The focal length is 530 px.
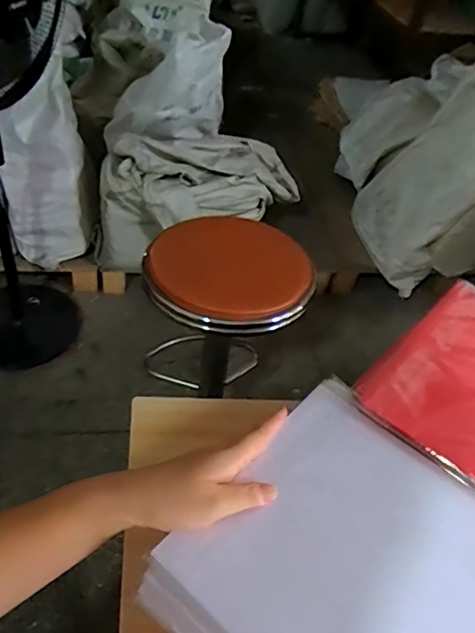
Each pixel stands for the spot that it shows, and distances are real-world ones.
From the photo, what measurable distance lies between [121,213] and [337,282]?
845 mm

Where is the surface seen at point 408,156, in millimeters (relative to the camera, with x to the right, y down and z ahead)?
(612, -582, 2070)

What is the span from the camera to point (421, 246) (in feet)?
6.809

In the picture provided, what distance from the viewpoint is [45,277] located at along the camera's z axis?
1.824m

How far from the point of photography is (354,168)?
230.4 centimetres

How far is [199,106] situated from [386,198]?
2.542ft

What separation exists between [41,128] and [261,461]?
1.538 m

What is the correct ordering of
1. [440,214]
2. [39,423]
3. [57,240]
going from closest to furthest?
[39,423], [57,240], [440,214]

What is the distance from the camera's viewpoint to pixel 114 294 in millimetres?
1909

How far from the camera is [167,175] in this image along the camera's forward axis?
1.688 metres

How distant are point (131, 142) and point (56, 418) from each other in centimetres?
92.0

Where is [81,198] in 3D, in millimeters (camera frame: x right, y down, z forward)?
(-518, -388, 1716)

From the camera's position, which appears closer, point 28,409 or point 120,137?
point 28,409

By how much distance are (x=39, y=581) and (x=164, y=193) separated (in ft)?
4.539

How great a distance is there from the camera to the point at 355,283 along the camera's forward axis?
205.0 cm

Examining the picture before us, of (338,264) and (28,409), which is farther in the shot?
(338,264)

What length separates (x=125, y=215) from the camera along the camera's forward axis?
5.431 ft

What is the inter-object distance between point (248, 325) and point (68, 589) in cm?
79.8

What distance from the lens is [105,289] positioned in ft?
6.198

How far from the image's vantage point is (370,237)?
2103mm

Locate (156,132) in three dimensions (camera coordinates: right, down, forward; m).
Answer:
(-0.278, -0.616, 1.794)

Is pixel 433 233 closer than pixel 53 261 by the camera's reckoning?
No

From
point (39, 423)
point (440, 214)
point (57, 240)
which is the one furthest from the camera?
point (440, 214)
